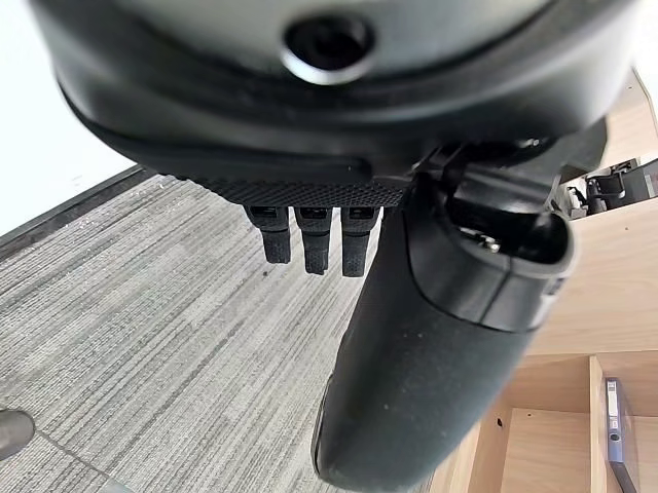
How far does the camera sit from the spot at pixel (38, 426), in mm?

Around 456 mm

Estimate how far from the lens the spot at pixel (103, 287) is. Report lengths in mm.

Around 548 mm

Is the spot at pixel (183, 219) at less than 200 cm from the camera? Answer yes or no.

Yes

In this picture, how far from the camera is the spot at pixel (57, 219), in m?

Around 0.525 m

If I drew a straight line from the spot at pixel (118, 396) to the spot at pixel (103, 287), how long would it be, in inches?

Around 7.4 in

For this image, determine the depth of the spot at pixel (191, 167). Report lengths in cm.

Around 6.7 cm

